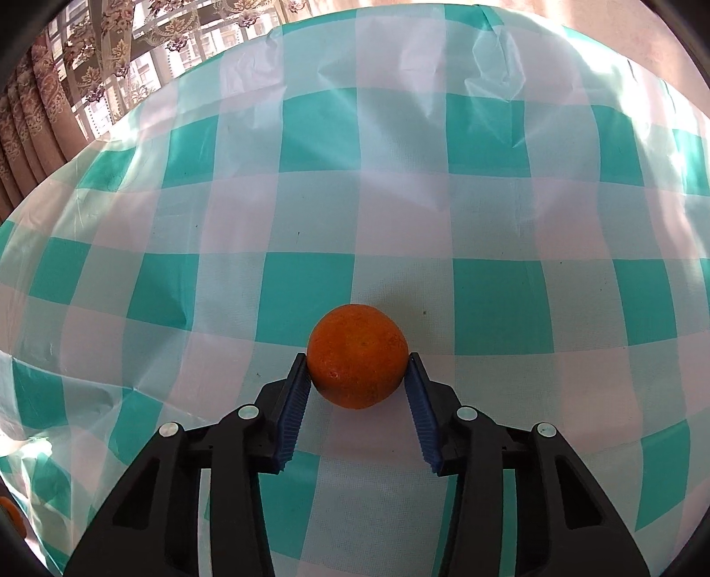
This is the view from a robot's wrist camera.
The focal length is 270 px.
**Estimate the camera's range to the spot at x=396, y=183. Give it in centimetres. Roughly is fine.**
Roughly 16 cm

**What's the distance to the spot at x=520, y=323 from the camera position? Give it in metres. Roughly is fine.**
Roughly 0.12 m

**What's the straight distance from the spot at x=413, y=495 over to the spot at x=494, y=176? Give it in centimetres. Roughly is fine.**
Roughly 18 cm

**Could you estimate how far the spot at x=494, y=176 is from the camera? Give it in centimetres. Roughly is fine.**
Roughly 14 cm

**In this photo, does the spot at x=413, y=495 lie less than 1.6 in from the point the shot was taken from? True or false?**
False

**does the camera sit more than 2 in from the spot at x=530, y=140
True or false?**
True

